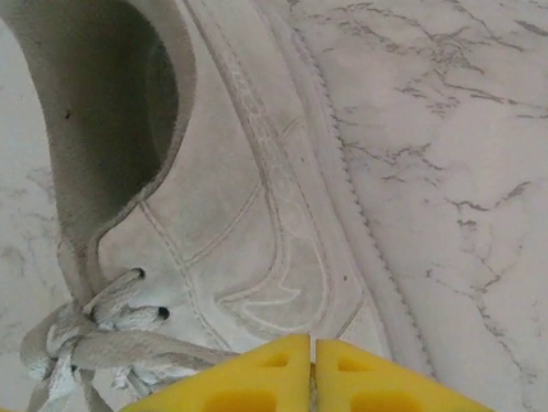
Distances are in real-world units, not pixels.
(1) how far pixel <385, 230> from pixel <529, 174>
Solution: 59 mm
(2) Please tell me the depth of pixel <3, 239> as seen from the camera.
Solution: 333 mm
(3) is pixel <400, 12> further away than 300 mm from cam
(yes/no)
Solution: no
(4) What distance separates pixel <323, 81> from the camera?
Solution: 219 mm
